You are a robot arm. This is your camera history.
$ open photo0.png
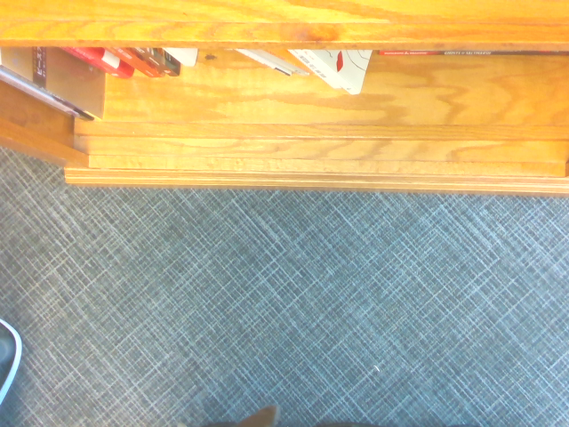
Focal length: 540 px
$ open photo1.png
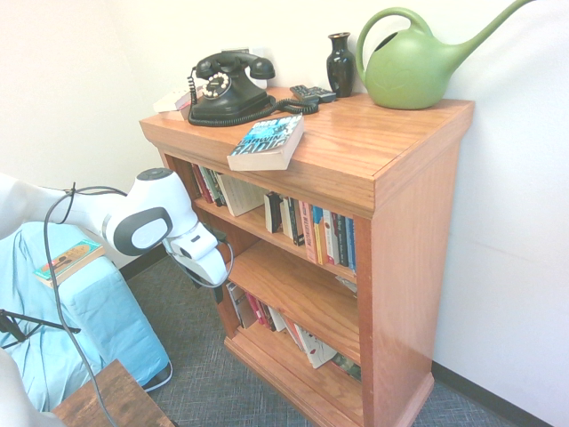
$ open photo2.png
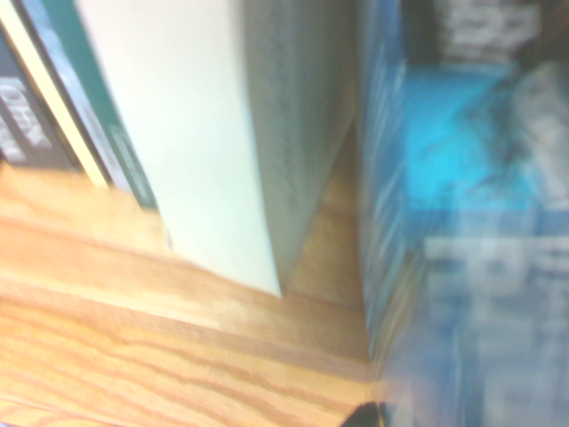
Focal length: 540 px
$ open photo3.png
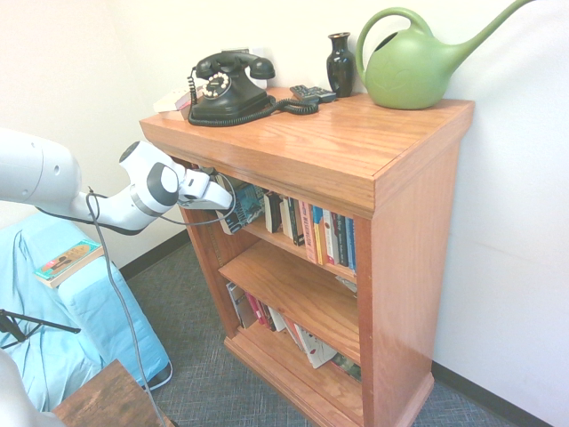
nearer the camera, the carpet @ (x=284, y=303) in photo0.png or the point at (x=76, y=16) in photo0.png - the point at (x=76, y=16) in photo0.png
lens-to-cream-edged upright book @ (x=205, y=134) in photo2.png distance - 12.8 centimetres
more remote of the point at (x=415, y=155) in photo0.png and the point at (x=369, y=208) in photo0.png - the point at (x=369, y=208) in photo0.png
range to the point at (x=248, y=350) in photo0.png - 107.9 centimetres
